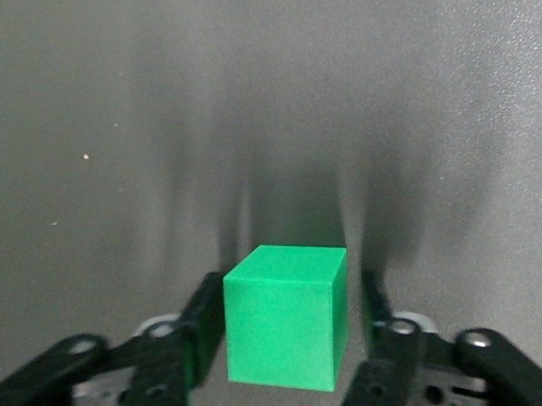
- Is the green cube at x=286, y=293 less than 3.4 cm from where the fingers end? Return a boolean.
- false
